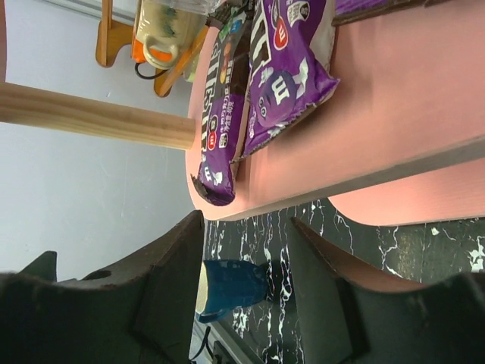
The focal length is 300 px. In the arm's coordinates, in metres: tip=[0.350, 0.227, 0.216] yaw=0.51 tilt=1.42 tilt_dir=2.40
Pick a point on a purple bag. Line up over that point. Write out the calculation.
Purple bag: at (292, 36)
Spot straight below the gripper: (471, 245)
Error right in the picture ≈ 0.069 m (as if seen from straight overhead; perspective puts the point's pixel left of the landing spot)
Error up in the picture ≈ 0.050 m
Picture right, in the arm's axes = (cos(yaw), sin(yaw)) = (cos(0.51), sin(0.51)) = (0.873, 0.488)
Picture up, in the arm's axes = (-sin(yaw), cos(yaw)) = (-0.488, 0.873)
Move = error right · picture right + error up · picture up = 0.069 · (0.873, 0.488) + 0.050 · (-0.488, 0.873) = (0.036, 0.077) m
New position = tip + move = (0.350, 0.227) + (0.036, 0.077) = (0.386, 0.304) m
Distance to move = √(0.036² + 0.077²) = 0.085 m
Lined up before the move (within 0.02 m)? 0.085 ≥ 0.02, so no
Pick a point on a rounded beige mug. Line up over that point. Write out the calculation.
Rounded beige mug: at (167, 29)
Spot straight below the gripper: (471, 245)
Error right in the picture ≈ -0.214 m
Error up in the picture ≈ 0.329 m
Picture right, in the arm's axes = (cos(yaw), sin(yaw)) = (cos(0.51), sin(0.51)) = (0.873, 0.488)
Picture up, in the arm's axes = (-sin(yaw), cos(yaw)) = (-0.488, 0.873)
Move = error right · picture right + error up · picture up = -0.214 · (0.873, 0.488) + 0.329 · (-0.488, 0.873) = (-0.347, 0.183) m
New position = tip + move = (0.350, 0.227) + (-0.347, 0.183) = (0.003, 0.410) m
Distance to move = √((-0.347)² + 0.183²) = 0.392 m
Lined up before the move (within 0.02 m)? 0.392 ≥ 0.02, so no
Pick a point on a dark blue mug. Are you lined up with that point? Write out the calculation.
Dark blue mug: at (231, 284)
Spot straight below the gripper: (471, 245)
Error right in the picture ≈ -0.307 m
Error up in the picture ≈ -0.022 m
Picture right, in the arm's axes = (cos(yaw), sin(yaw)) = (cos(0.51), sin(0.51)) = (0.873, 0.488)
Picture up, in the arm's axes = (-sin(yaw), cos(yaw)) = (-0.488, 0.873)
Move = error right · picture right + error up · picture up = -0.307 · (0.873, 0.488) + (-0.022) · (-0.488, 0.873) = (-0.257, -0.169) m
New position = tip + move = (0.350, 0.227) + (-0.257, -0.169) = (0.093, 0.058) m
Distance to move = √((-0.257)² + (-0.169)²) = 0.308 m
Lined up (within 0.02 m)? 0.308 ≥ 0.02, so no
